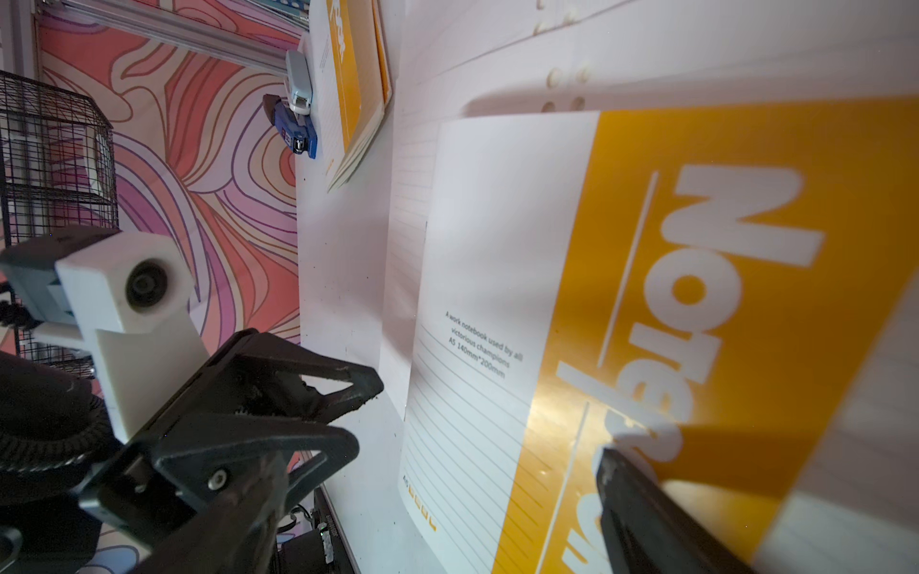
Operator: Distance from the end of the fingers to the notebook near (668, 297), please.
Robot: 7.8 cm
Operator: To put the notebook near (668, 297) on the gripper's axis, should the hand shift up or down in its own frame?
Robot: up
